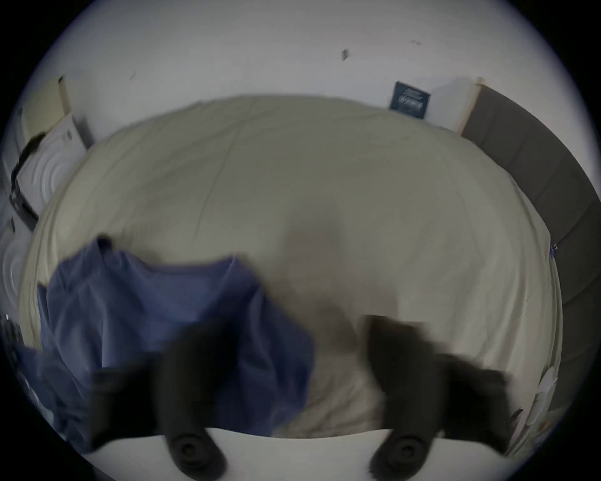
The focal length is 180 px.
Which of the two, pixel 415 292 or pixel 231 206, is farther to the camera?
pixel 231 206

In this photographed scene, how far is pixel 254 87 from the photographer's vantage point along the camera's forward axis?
52.1cm

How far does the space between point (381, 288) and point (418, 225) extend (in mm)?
85

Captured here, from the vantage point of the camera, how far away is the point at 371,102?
1.798 ft

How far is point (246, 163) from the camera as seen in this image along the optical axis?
19.4 cm

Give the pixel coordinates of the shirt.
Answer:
(145,302)

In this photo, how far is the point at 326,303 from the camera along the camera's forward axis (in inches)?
4.50

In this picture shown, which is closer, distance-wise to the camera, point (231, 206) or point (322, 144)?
point (231, 206)

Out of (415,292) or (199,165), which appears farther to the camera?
(199,165)

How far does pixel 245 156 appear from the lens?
203 mm

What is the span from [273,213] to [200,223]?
0.224 ft

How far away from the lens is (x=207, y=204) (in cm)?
15.6

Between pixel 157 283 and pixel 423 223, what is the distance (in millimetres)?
245

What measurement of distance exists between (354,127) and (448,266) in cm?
28.2

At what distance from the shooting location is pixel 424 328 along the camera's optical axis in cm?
10.3

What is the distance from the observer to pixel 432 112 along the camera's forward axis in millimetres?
512

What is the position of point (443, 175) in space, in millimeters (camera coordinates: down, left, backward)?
(-105, -231, -214)

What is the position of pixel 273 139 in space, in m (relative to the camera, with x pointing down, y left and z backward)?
(-0.148, 0.040, -0.231)
